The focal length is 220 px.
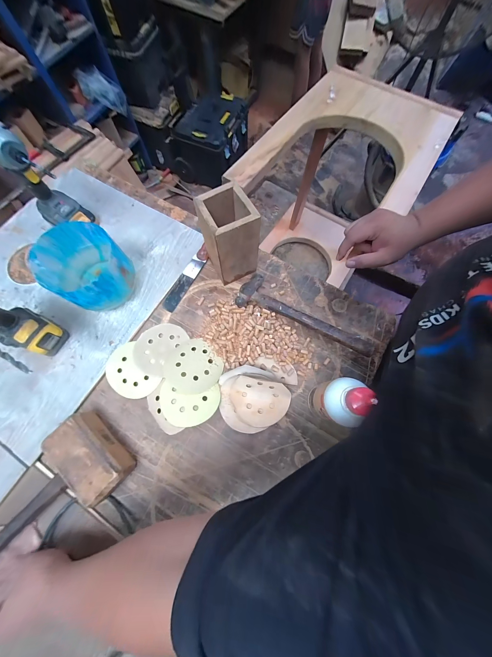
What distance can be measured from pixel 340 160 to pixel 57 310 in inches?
83.32

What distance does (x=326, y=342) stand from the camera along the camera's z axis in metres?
0.490

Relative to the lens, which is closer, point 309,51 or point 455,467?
point 455,467

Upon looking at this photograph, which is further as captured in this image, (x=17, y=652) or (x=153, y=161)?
(x=153, y=161)

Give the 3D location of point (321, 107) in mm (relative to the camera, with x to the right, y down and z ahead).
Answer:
(194, -568, 566)

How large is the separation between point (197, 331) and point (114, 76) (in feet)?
5.493

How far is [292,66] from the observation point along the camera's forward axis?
61.96 inches

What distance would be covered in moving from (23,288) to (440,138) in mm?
1058

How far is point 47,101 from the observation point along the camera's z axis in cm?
98.7

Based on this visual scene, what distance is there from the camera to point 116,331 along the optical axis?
19.35 inches

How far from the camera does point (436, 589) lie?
0.113 meters

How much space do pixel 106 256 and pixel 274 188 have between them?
0.889 metres

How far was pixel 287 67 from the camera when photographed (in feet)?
5.367

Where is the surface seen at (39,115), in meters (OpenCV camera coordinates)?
(-0.983, -1.013, 1.047)

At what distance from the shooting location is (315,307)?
1.688 feet

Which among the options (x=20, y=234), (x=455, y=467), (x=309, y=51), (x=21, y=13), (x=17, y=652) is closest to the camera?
(x=455, y=467)

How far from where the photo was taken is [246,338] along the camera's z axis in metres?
0.471

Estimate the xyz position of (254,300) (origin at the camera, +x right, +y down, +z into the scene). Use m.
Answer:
(0.018, -0.062, 0.496)

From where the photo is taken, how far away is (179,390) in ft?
1.413

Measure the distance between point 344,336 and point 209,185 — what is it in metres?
1.783

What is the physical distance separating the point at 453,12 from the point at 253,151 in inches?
75.09

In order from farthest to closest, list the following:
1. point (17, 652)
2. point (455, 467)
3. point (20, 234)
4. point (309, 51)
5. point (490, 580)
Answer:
point (309, 51) → point (20, 234) → point (17, 652) → point (455, 467) → point (490, 580)

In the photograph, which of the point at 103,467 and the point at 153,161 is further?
the point at 153,161
